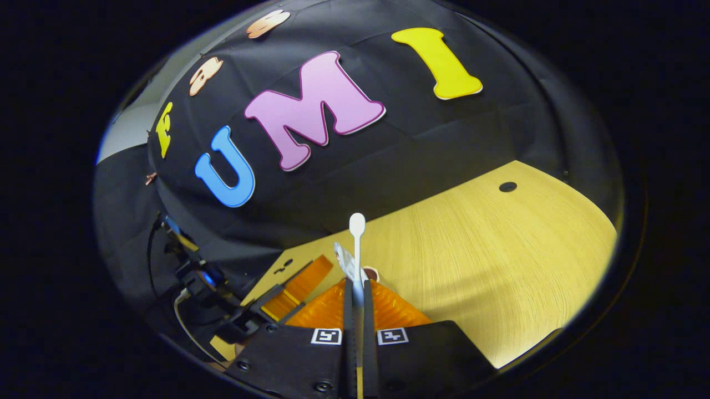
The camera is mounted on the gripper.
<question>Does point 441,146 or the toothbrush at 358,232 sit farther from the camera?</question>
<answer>point 441,146</answer>
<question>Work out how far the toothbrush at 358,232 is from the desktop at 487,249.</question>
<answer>about 0.253 meters</answer>
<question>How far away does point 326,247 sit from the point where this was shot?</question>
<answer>about 0.618 meters</answer>
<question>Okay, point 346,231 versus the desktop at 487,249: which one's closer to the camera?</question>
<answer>the desktop at 487,249</answer>
